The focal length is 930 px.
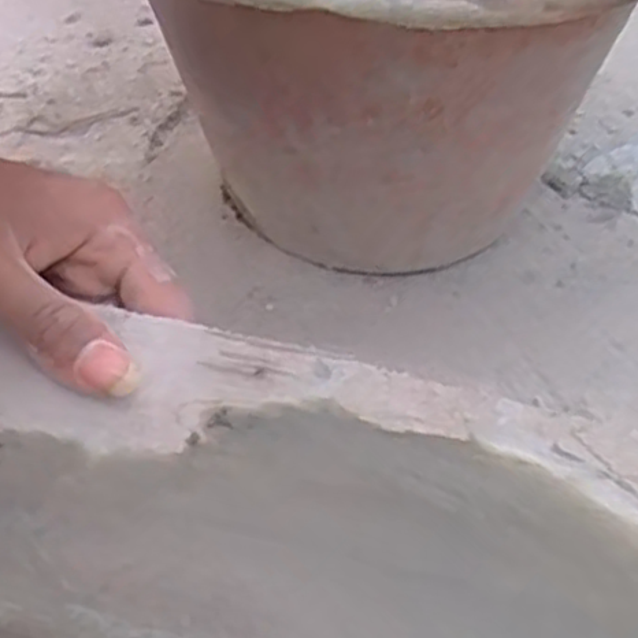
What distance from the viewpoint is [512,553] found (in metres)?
0.28

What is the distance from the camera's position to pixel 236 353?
1.008 feet

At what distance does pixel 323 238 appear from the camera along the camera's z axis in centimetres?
50.0

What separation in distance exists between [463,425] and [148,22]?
1.690 feet

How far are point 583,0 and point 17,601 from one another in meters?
0.30

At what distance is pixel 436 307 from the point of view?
0.51m

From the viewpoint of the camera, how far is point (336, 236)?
0.50 meters

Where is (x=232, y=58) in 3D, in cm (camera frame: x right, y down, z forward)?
(-3.9, -11.8, 41.8)

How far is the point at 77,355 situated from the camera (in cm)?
29.4

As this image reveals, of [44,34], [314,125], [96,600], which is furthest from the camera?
[44,34]

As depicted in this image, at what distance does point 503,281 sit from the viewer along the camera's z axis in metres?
0.52

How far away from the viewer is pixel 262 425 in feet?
0.98

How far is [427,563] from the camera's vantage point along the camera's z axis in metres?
0.28

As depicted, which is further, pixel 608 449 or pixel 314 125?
pixel 314 125

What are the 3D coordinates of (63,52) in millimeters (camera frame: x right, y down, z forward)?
(-184, -192, 663)

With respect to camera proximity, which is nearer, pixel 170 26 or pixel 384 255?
pixel 170 26

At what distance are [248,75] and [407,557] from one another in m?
0.24

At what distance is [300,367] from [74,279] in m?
0.08

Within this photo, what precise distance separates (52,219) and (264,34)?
0.14 meters

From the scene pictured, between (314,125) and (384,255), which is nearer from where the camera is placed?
(314,125)

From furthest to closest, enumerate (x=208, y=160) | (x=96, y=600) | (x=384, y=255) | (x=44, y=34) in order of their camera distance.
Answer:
(x=44, y=34) → (x=208, y=160) → (x=384, y=255) → (x=96, y=600)

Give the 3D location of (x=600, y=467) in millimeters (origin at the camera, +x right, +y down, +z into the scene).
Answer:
(88, 46, 294)

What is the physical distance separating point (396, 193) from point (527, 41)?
107 mm
